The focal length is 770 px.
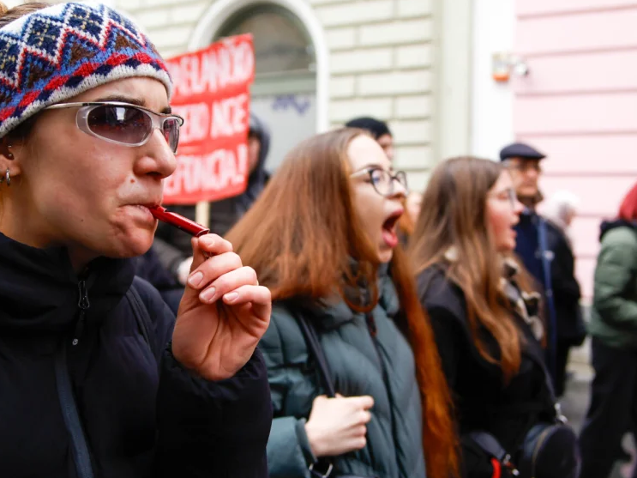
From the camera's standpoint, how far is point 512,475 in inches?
98.8

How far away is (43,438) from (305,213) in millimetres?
1162

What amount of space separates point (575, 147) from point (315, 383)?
6.06m

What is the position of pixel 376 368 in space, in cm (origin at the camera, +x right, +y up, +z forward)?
(16, -34, 205)

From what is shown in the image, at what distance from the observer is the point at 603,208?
23.6ft

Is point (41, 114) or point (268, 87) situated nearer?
point (41, 114)

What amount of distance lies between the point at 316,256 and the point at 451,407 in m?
0.79

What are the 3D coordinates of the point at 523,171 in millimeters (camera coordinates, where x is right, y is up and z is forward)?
(1426, 471, 5327)

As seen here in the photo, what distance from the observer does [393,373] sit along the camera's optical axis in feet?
6.90

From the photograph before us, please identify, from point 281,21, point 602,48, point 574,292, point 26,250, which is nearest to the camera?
point 26,250

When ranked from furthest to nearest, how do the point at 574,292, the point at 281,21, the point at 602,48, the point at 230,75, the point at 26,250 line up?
the point at 281,21
the point at 602,48
the point at 574,292
the point at 230,75
the point at 26,250

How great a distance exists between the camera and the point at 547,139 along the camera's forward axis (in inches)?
294

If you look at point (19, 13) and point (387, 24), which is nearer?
point (19, 13)

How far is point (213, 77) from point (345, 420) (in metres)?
2.73

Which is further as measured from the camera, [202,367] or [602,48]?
[602,48]

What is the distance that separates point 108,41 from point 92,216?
10.0 inches

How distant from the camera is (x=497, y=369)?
2563mm

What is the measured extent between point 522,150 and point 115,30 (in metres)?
4.50

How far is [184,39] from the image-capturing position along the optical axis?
940 cm

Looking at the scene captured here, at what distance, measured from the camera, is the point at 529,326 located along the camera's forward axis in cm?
286

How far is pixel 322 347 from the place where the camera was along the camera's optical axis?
196 cm

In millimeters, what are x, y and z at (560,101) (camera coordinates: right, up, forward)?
(2328, 1321, 7353)

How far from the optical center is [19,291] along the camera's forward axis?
1078 millimetres
